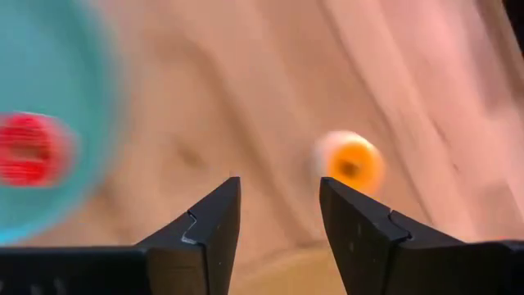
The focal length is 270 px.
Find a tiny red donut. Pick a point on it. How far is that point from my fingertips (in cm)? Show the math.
Where the fingertips would meet: pixel (286, 191), depth ≈ 10.9 cm
Tiny red donut: pixel (31, 148), depth ≈ 16.9 cm
Ahead = object depth − fingertip depth = 16.9 − 10.9 = 6.0 cm
Right of the fingertips ≈ -15.7 cm
Down from the fingertips ≈ -1.7 cm
Distance = √(ahead² + right² + down²) = √(6.0² + (-15.7)² + (-1.7)²) = 16.9 cm
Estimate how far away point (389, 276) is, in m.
0.06
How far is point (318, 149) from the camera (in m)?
0.21
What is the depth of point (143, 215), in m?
0.20
